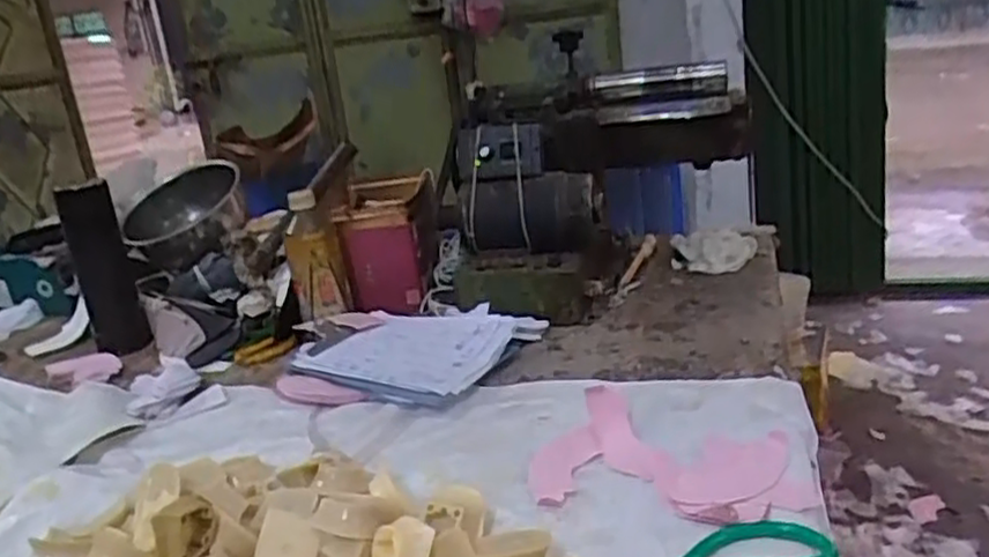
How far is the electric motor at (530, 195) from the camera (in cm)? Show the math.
Endpoints: (458, 195), (595, 195)
True size ≈ 16.0 cm
Apparent size = 595 − 458 = 137 px
Focal length ≈ 810 px
Depth = focal length × true size / apparent size = 810 × 16.0 / 137 = 94.6 cm
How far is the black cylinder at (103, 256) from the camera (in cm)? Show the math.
Endpoints: (78, 185), (129, 353)
True size ≈ 22.1 cm
Apparent size = √((129 − 78)² + (353 − 185)²) = 176 px
Depth = focal length × true size / apparent size = 810 × 22.1 / 176 = 101.7 cm
